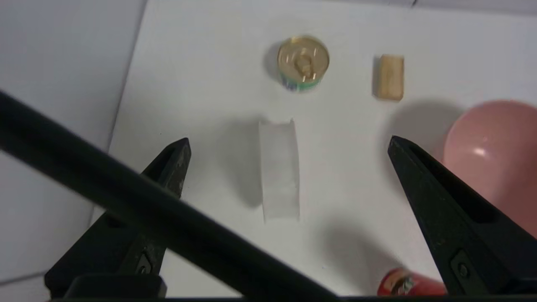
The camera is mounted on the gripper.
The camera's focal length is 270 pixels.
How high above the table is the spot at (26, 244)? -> around 7.0cm
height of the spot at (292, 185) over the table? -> around 7.5cm
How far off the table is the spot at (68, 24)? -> around 10.4cm
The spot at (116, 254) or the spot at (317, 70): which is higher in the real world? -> the spot at (116, 254)
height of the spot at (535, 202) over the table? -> around 3.1cm
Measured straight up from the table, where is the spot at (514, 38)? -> around 0.0cm
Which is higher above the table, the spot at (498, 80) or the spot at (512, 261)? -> the spot at (512, 261)
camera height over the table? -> around 33.4cm
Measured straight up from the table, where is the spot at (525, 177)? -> around 2.4cm
